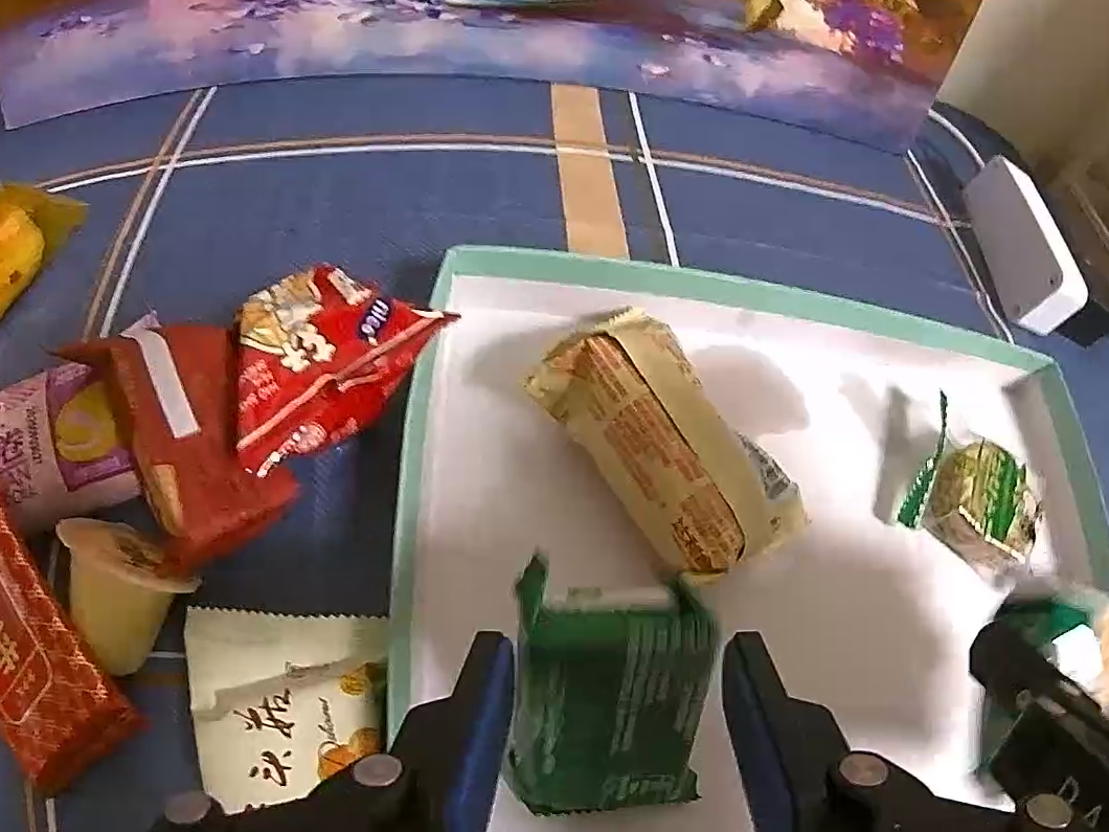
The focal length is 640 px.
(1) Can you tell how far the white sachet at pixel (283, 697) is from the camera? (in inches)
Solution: 5.9 inches.
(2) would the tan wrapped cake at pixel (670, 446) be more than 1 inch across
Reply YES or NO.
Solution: YES
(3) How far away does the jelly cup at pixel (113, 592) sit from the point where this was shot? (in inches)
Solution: Maybe 5.3 inches.
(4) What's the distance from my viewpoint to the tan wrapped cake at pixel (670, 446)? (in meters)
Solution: Close to 0.177 meters.
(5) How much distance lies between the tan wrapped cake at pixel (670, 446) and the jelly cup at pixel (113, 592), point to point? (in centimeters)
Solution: Just about 16.2 centimeters.
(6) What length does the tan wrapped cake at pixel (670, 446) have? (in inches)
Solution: Somewhere around 3.3 inches.
